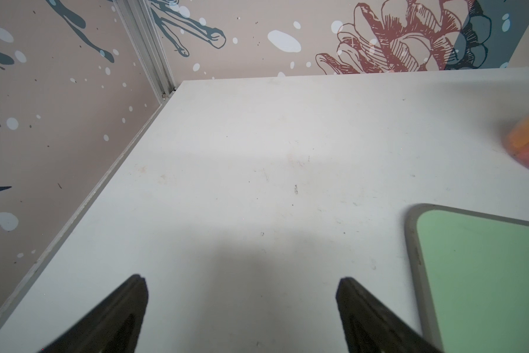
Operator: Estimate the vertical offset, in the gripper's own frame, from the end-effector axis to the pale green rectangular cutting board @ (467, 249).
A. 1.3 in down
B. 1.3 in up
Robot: A. 1.3 in down
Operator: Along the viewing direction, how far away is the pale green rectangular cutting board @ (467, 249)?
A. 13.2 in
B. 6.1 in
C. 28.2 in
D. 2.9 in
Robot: B. 6.1 in
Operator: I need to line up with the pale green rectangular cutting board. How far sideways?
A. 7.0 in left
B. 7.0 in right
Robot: B. 7.0 in right
